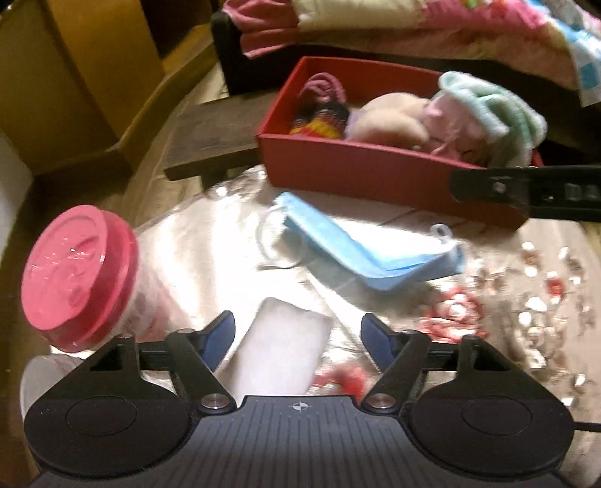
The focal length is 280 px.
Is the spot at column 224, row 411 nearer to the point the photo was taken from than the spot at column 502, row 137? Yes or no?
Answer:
Yes
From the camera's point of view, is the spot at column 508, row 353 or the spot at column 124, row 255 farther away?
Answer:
spot at column 508, row 353
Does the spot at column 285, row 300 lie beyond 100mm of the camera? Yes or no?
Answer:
Yes
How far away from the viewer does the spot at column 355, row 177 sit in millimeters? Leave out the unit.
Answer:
248
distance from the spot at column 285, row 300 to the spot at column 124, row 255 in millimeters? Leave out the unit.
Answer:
140
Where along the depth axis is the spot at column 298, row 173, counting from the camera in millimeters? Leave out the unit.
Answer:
261
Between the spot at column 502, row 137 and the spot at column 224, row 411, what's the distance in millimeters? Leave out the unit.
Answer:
272
